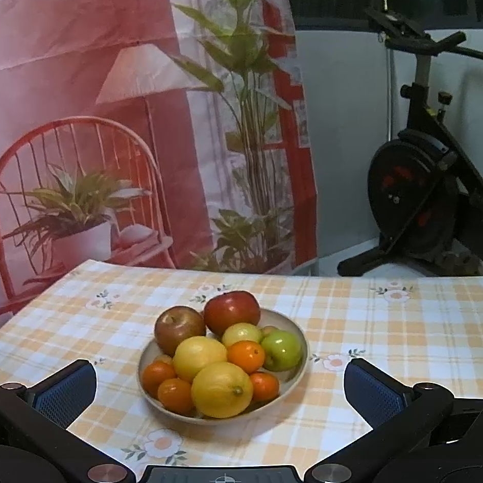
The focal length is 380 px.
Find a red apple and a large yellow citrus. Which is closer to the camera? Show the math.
Red apple: at (231, 308), depth: about 45.0 cm
Large yellow citrus: at (222, 387), depth: about 32.9 cm
Compare the depths: 32.9 < 45.0
Answer: large yellow citrus
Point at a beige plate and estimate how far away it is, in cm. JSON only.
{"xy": [270, 317], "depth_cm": 48.0}
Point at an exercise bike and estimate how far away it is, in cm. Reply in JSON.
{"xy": [429, 197], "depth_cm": 121.5}
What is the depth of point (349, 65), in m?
1.377
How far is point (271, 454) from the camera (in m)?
0.322
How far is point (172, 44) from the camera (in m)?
0.777
